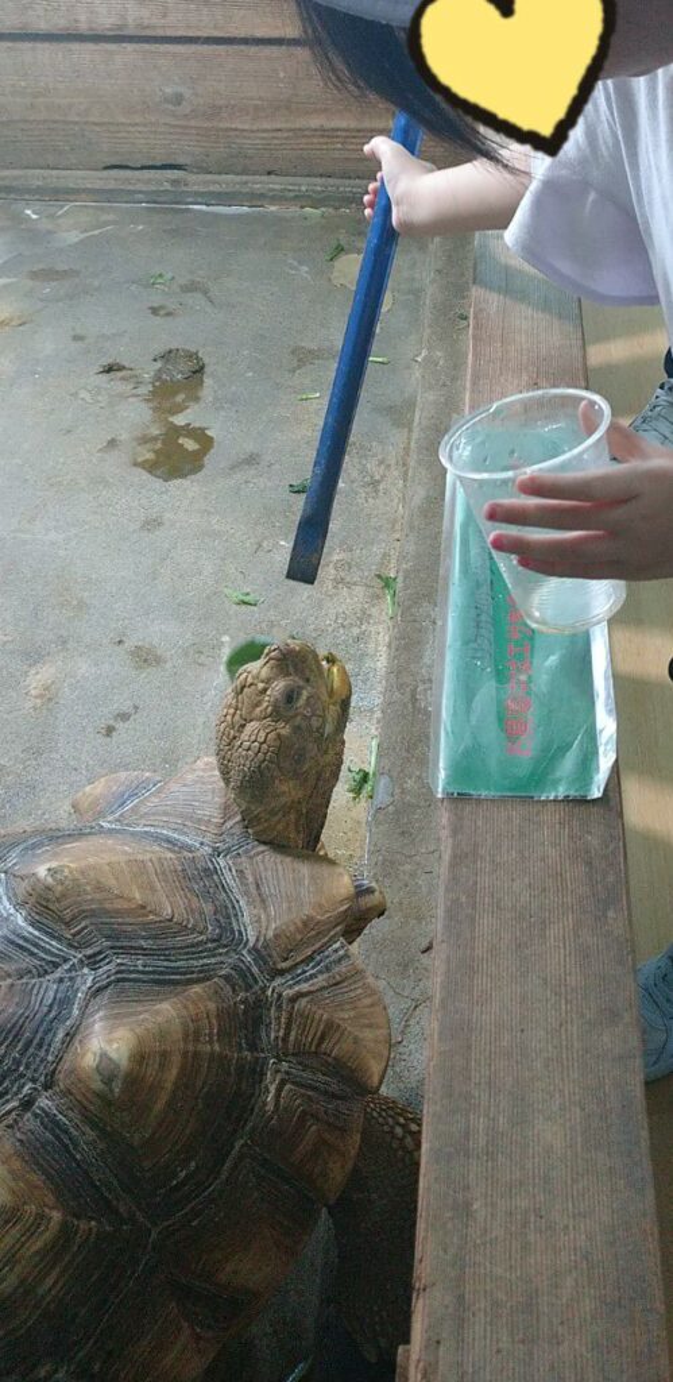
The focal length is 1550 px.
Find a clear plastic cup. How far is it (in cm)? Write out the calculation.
Position in the image: (519, 455)
Edge pixels: (514, 397), (567, 632)
Size in pixels = sqrt((567 - 514)^2 + (632 - 397)^2) = 241 px
Real size: about 13.0 cm
Distance = focal length * real size / size in pixels = 1550 * 13.0 / 241 = 83.6 cm
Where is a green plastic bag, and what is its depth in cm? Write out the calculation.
Position in the image: (511, 687)
Edge pixels: (448, 479), (556, 798)
Size in pixels = sqrt((556 - 448)^2 + (798 - 479)^2) = 337 px
Real size: about 18.0 cm
Distance = focal length * real size / size in pixels = 1550 * 18.0 / 337 = 82.8 cm
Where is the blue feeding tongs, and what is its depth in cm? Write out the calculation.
Position in the image: (349, 375)
Edge pixels: (300, 578), (407, 118)
Size in pixels = sqrt((407 - 300)^2 + (578 - 118)^2) = 472 px
Real size: about 34.6 cm
Distance = focal length * real size / size in pixels = 1550 * 34.6 / 472 = 113.6 cm
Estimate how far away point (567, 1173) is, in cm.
66.5
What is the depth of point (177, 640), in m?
1.247
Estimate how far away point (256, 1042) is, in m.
0.760
